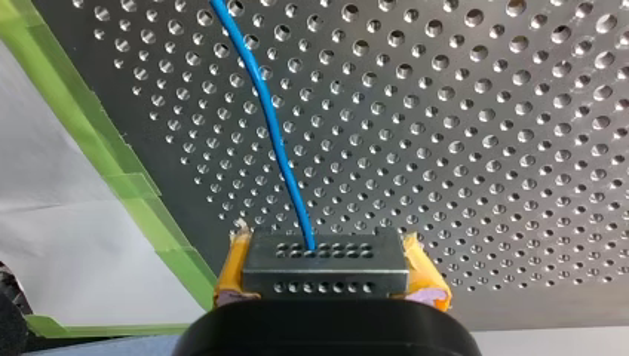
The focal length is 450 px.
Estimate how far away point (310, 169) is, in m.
0.323
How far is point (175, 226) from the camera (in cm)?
39.0
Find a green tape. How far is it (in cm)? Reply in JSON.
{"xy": [95, 149], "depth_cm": 34.1}
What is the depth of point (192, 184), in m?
0.350
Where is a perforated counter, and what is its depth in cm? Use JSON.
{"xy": [481, 149], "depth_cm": 28.4}
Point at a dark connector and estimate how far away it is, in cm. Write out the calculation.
Location: (327, 260)
Edge pixels: (245, 261), (405, 261)
Span in the image = 405 - 245 = 160 px
Real span: about 4.0 cm
Distance = focal length * real span / span in the image = 450 * 4.0 / 160 = 11.2 cm
